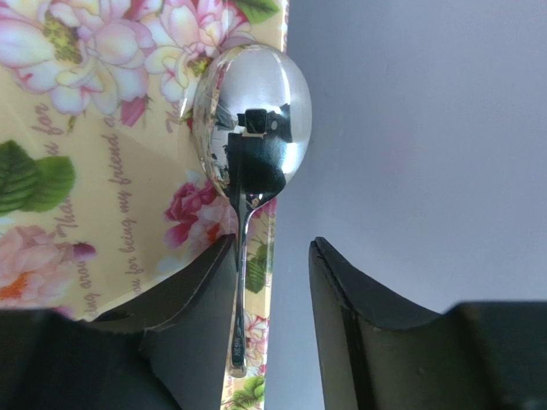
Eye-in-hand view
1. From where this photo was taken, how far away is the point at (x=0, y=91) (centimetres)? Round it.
8 centimeters
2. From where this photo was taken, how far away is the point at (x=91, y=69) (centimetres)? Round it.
9 centimeters
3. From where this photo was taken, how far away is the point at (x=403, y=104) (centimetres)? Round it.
14 centimeters
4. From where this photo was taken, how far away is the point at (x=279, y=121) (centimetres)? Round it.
11 centimeters
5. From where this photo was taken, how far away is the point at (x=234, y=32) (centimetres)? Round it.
11 centimeters
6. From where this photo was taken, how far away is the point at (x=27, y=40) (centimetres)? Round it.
8 centimeters
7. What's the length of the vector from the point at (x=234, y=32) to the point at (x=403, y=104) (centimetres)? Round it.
7 centimeters
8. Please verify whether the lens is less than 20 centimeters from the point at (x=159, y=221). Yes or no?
yes
